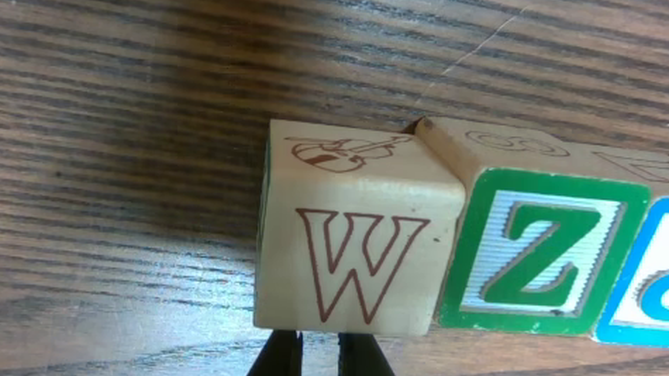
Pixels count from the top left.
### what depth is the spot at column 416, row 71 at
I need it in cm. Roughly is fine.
About 9 centimeters

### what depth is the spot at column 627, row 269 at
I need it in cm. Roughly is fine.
About 8 centimeters

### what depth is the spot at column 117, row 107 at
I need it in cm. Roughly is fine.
About 9 centimeters

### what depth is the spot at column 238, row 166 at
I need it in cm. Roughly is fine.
About 10 centimeters

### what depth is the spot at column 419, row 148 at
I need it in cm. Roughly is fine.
About 9 centimeters

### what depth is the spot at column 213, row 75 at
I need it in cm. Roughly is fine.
About 9 centimeters

